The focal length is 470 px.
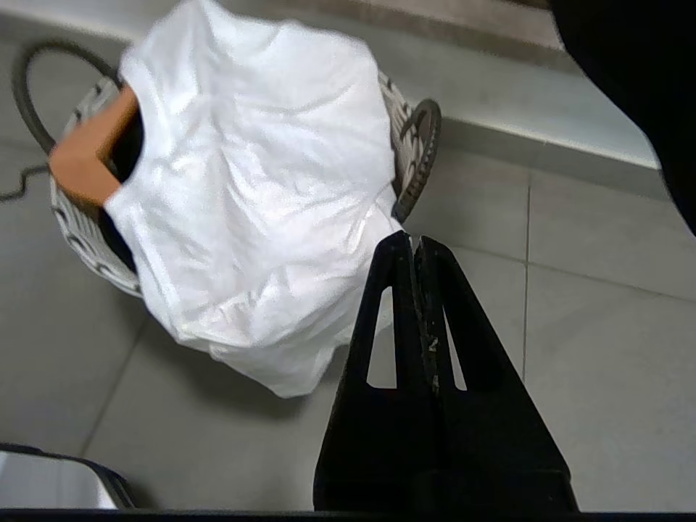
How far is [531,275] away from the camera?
0.802 m

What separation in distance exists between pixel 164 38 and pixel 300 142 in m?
0.205

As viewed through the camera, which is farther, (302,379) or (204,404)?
(204,404)

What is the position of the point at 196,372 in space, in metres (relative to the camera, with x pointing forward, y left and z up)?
(0.696, 0.221, -0.162)

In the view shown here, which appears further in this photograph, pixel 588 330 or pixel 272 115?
pixel 588 330

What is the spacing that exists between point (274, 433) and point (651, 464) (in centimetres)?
55.0

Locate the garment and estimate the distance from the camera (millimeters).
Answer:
(247,188), 461 millimeters

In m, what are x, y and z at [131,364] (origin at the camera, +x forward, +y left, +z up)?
(0.698, 0.314, -0.150)

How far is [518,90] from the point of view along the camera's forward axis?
0.818m

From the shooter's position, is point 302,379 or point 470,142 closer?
point 302,379

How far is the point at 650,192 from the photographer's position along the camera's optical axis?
2.974ft

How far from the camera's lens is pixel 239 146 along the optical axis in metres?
0.488

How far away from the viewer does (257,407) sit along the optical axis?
67.7cm

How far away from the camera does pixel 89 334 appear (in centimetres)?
71.6

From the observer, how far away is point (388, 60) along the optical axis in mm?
829

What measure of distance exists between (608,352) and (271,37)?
2.250 ft

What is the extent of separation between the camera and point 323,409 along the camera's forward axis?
2.215 feet

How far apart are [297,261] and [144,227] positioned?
0.142m
